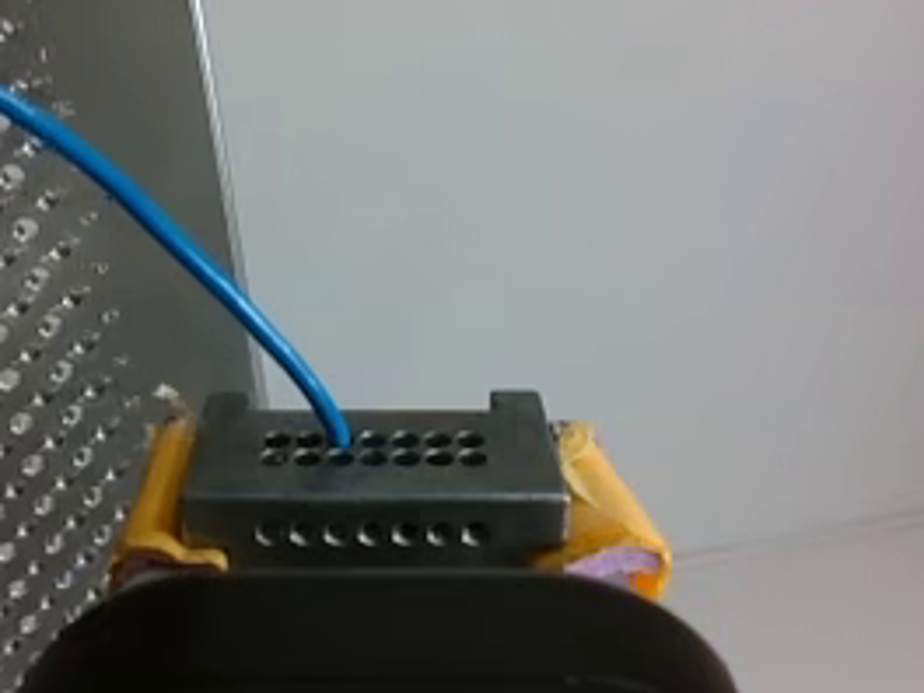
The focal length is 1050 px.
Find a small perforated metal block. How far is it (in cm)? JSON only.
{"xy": [439, 495], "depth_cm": 11.0}
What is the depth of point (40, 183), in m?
0.377
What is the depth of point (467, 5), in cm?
93.8
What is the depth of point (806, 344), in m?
1.265
